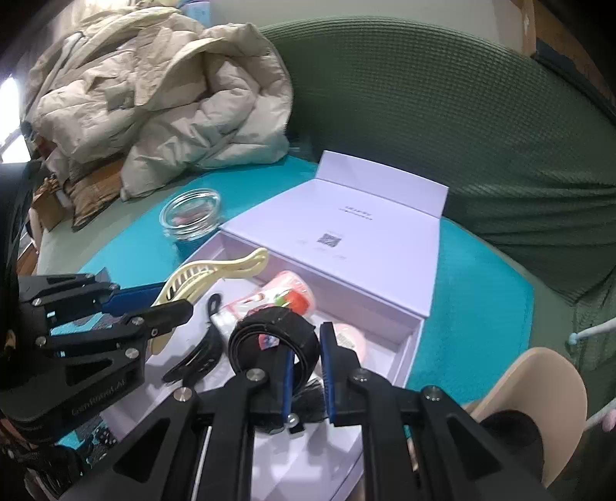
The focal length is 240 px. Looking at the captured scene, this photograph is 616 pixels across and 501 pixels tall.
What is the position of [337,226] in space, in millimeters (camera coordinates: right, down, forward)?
(37, -45, 260)

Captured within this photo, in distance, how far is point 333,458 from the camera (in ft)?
0.481

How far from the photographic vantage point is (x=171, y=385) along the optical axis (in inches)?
7.29

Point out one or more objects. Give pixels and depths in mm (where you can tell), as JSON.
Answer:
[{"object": "black band", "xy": [275, 330]}, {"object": "green sofa", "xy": [443, 115], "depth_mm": 259}, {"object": "cream puffer jacket", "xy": [162, 100], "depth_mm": 333}]

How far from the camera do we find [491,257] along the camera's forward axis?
27.0 cm

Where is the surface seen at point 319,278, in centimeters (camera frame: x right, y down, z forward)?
(1.3, 1.0, 20.5)

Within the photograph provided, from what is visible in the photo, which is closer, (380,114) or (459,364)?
(459,364)

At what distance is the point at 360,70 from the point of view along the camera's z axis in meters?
0.288

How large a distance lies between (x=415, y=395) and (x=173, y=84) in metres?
0.601

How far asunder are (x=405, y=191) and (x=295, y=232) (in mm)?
213

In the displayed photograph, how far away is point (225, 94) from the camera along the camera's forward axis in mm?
369

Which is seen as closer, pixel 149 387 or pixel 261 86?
pixel 149 387

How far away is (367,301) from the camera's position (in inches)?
7.56

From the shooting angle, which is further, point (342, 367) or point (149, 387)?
point (149, 387)

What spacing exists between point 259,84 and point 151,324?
518 mm

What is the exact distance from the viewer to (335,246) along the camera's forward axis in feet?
0.748

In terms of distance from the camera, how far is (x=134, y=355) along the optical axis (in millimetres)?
82

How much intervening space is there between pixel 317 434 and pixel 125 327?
0.164 metres
